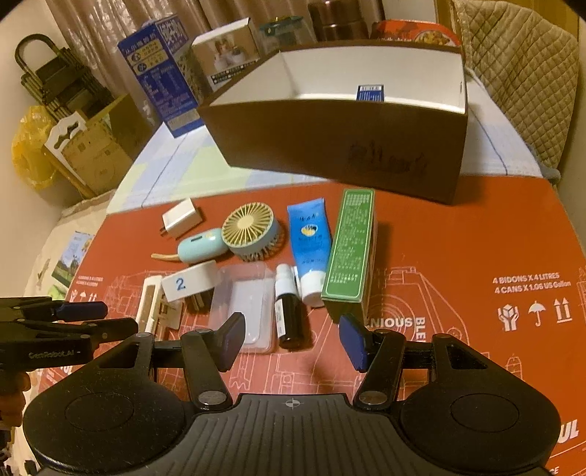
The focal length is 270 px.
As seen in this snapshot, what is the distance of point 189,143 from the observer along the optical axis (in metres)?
0.525

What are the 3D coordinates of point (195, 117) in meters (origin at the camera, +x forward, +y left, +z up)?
(0.530, 0.215, 0.304)

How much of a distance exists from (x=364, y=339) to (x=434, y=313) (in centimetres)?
16.1

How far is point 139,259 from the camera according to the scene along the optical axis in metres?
0.370

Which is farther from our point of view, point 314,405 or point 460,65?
point 460,65

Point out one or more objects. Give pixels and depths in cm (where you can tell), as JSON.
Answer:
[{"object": "red bowl", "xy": [414, 31]}, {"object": "white box", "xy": [226, 51], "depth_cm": 45.9}, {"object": "quilted chair", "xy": [520, 65]}, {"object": "green box", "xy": [349, 253], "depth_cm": 21.5}, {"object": "brown open box", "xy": [330, 146], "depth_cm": 29.2}, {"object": "small blue carton", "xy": [370, 93], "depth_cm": 32.5}]

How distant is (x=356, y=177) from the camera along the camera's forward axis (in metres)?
0.317

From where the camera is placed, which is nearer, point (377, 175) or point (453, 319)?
point (453, 319)

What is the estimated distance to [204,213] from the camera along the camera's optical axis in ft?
1.256

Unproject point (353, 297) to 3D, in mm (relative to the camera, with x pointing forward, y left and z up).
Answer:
(193, -44, -31)

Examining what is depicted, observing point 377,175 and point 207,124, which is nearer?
point 377,175

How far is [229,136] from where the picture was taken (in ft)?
1.166

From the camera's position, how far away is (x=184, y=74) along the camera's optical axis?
45.2cm

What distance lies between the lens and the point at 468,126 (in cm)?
33.2

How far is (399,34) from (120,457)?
668 millimetres

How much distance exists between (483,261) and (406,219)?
98mm

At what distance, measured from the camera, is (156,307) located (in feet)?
0.895

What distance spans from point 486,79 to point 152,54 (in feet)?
2.436
